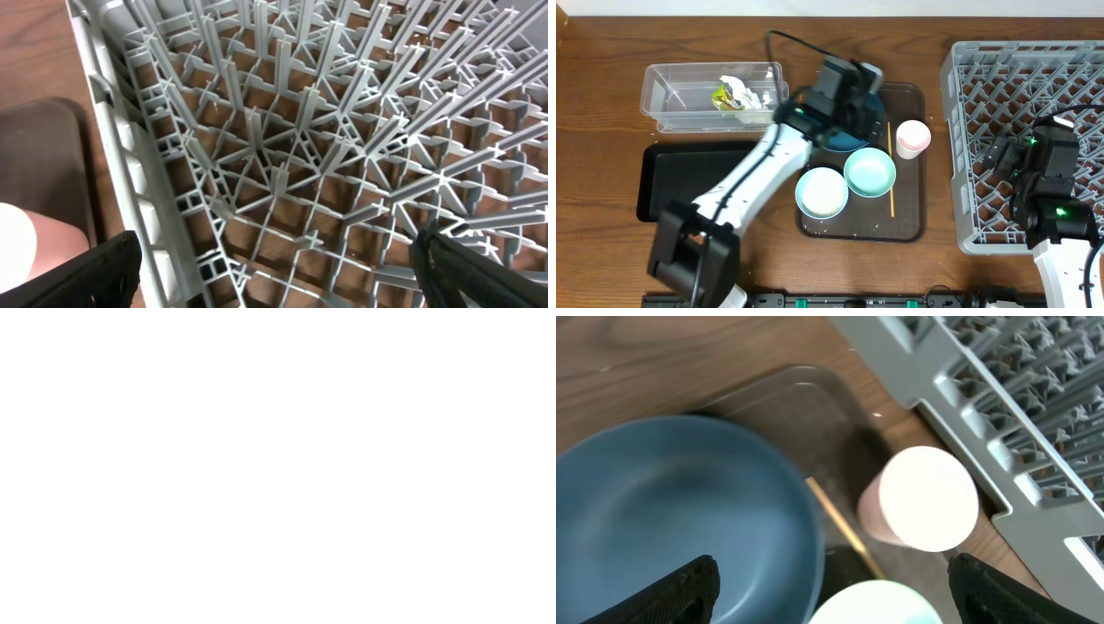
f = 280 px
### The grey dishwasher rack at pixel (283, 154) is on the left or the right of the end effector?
right

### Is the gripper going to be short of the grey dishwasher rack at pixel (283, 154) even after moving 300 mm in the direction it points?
no

